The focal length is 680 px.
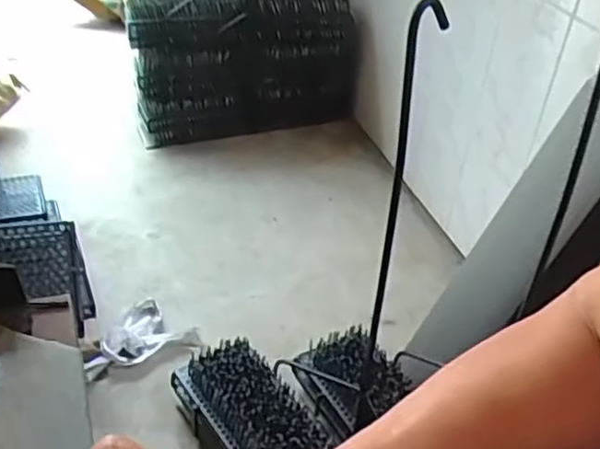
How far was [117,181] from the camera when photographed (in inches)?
66.75

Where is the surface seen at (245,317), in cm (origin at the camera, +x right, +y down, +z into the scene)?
(-10.6, 18.2, 132.6)

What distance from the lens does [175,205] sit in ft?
5.341

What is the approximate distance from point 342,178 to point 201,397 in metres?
0.852

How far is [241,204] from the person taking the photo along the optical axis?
1.662 metres

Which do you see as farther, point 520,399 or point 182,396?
point 182,396

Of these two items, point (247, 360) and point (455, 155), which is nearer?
point (247, 360)

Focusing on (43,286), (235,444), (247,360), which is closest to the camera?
(43,286)

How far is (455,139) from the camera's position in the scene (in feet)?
4.644

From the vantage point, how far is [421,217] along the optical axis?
5.348 feet

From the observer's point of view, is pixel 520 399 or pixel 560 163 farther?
pixel 560 163

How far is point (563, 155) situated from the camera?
3.514 feet

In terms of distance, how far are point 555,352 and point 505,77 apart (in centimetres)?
104.8

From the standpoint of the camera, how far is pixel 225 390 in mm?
1051

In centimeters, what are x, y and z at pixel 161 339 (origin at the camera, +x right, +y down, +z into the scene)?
(-25.4, 21.3, 125.2)

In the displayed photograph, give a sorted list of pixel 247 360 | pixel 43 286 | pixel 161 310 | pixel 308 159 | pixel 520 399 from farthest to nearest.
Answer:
pixel 308 159 > pixel 161 310 > pixel 247 360 > pixel 43 286 > pixel 520 399

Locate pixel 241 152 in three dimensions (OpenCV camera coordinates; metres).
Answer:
(-0.157, -0.196, 1.844)

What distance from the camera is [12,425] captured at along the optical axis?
1.708 ft

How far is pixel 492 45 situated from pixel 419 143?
24.0cm

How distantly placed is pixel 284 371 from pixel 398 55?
3.781ft

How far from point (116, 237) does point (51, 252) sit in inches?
27.74

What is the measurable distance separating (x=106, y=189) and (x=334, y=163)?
1.950 feet

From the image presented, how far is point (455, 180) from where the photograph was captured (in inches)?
57.79
